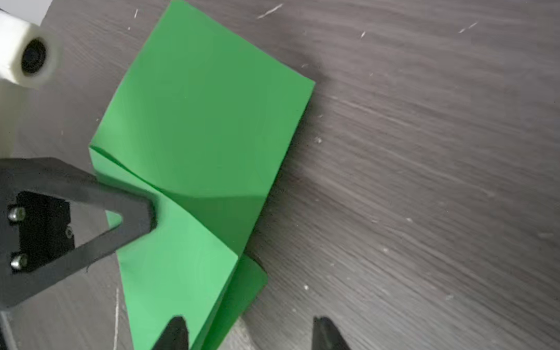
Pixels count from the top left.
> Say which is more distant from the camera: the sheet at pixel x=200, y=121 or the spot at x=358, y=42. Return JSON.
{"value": "spot at x=358, y=42"}
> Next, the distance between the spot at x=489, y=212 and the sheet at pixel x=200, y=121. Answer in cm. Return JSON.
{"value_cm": 14.8}
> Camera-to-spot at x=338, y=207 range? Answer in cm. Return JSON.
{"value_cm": 21.0}
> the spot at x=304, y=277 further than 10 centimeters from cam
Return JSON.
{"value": true}
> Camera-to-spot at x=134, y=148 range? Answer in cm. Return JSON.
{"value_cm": 17.4}
